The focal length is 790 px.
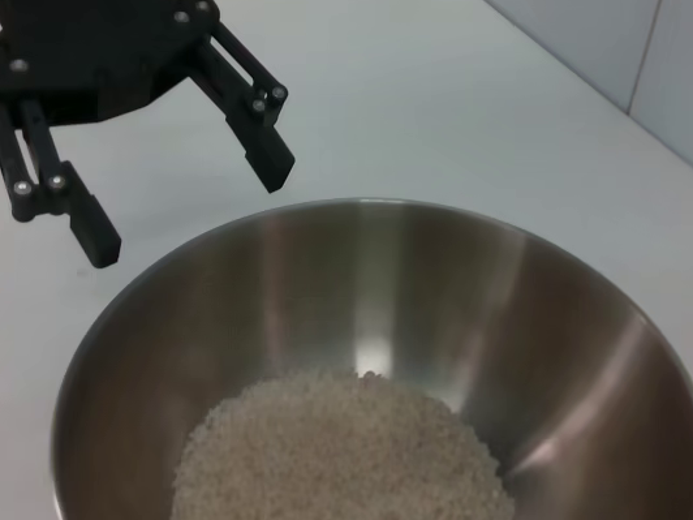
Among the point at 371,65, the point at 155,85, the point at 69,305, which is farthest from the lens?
the point at 371,65

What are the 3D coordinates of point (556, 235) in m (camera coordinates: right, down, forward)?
(0.131, -0.015, 0.491)

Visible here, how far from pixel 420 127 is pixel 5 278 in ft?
0.986

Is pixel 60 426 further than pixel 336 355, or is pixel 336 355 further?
pixel 336 355

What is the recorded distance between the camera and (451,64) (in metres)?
0.660

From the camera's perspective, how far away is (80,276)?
445 millimetres

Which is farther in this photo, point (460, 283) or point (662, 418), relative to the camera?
point (460, 283)

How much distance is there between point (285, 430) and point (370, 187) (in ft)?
0.700

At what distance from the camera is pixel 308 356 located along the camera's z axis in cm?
38.0

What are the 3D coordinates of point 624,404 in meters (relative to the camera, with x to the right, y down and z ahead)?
(0.110, 0.057, 0.313)

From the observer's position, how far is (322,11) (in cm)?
73.1

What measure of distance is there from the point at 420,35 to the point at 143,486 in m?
0.504

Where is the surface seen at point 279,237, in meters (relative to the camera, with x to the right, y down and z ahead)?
(-0.031, -0.010, 0.369)

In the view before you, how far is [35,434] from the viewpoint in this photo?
36.3 cm

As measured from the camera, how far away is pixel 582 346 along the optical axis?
33.4cm

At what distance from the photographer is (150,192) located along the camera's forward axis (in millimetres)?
508

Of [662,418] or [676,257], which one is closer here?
[662,418]

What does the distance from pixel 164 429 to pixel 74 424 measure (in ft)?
0.193

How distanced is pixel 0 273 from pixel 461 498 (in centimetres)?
28.1

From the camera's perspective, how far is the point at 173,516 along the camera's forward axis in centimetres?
32.0

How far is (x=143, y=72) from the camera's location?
255 mm

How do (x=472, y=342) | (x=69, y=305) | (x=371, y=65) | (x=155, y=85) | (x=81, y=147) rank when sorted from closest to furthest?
(x=155, y=85) < (x=472, y=342) < (x=69, y=305) < (x=81, y=147) < (x=371, y=65)

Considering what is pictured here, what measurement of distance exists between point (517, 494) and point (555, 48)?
1.488 feet
